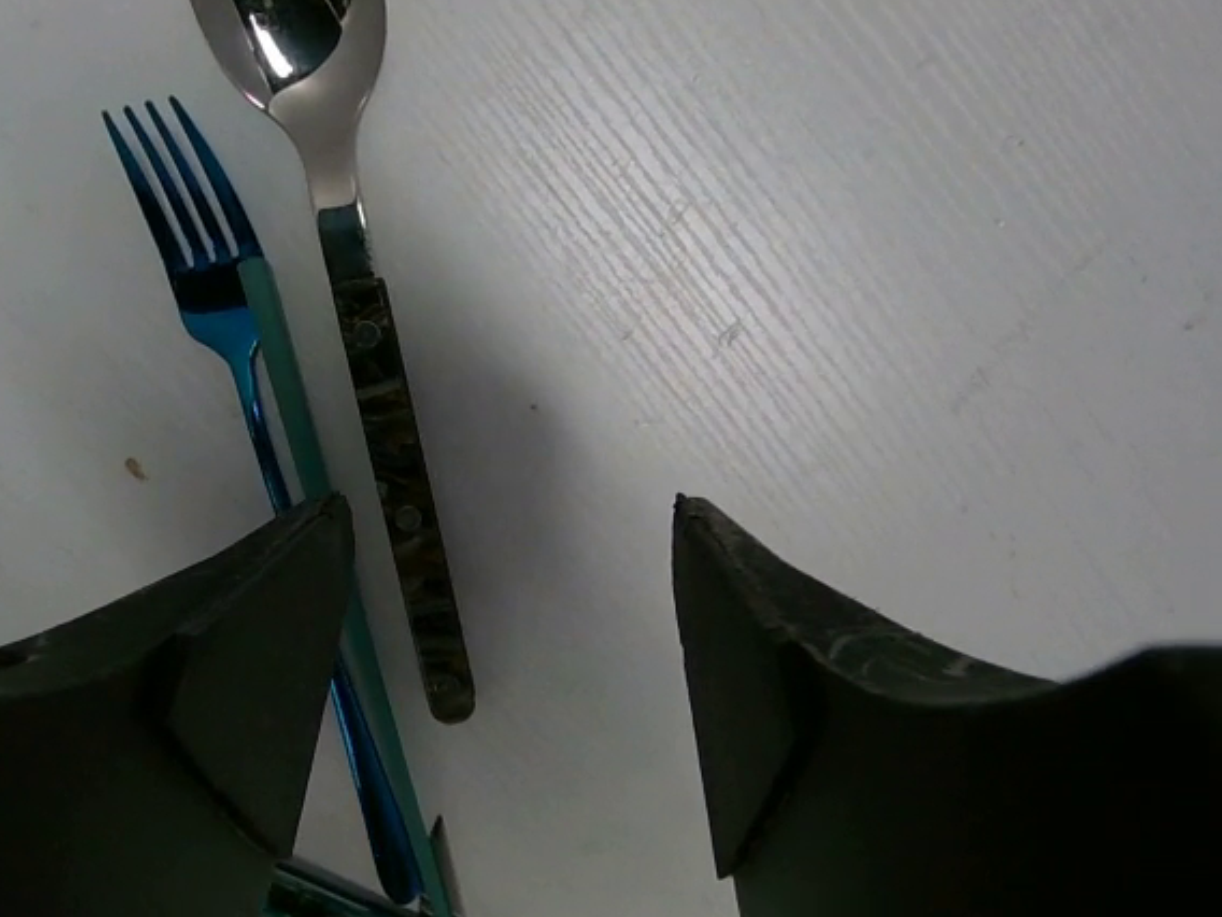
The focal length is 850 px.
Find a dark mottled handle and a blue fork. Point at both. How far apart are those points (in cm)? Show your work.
Dark mottled handle: at (362, 295), depth ~ 19.6 cm
Blue fork: at (203, 270), depth ~ 20.0 cm
Offset across the image ~ 3.9 cm
Depth offset = 20.0 - 19.6 = 0.4 cm
Straight-line distance = sqrt(offset across the image**2 + depth offset**2) = sqrt(3.9**2 + 0.4**2) = 3.9 cm
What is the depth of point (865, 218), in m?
0.207
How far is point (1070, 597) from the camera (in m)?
0.227
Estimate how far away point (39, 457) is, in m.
0.210
